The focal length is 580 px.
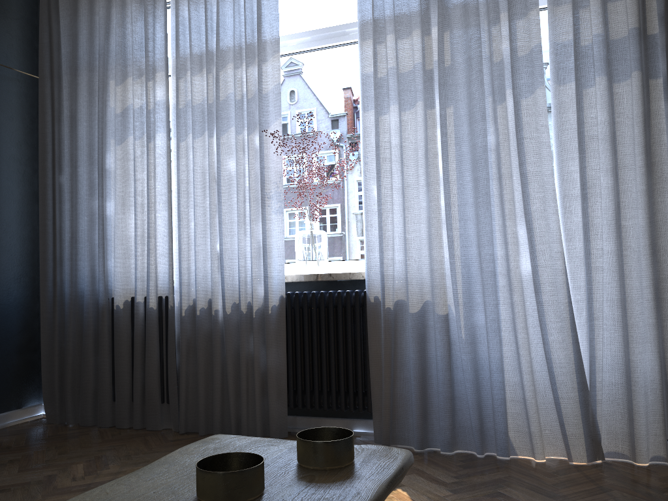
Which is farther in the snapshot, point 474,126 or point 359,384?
point 359,384

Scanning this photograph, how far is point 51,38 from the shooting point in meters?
3.53

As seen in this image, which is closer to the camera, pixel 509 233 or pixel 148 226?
pixel 509 233

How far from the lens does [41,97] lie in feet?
11.6

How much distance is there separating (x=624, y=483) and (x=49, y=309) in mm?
3134

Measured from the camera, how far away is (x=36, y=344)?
3682mm

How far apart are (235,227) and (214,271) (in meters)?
0.25

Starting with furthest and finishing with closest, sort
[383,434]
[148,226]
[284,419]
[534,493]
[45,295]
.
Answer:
[45,295] > [148,226] > [284,419] > [383,434] > [534,493]

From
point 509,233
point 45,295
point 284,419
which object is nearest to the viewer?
point 509,233

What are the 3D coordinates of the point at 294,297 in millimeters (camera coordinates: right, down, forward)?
(-205, 198, 3008)

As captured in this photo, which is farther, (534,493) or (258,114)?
(258,114)

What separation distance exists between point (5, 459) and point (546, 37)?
11.0 ft

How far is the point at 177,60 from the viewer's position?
10.4 feet

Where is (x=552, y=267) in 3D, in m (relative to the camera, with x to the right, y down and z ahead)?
(0.94, 0.03, 2.48)

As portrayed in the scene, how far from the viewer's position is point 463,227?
264cm

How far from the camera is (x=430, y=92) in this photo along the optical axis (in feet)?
8.85

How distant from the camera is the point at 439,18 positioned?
270 centimetres

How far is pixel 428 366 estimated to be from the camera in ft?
8.84

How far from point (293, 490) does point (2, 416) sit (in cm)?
345

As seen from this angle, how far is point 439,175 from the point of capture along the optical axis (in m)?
2.67

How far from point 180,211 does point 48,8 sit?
5.34 feet

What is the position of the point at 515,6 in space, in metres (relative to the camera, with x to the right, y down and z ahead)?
(0.81, -1.13, 2.58)

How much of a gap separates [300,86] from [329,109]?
0.24m
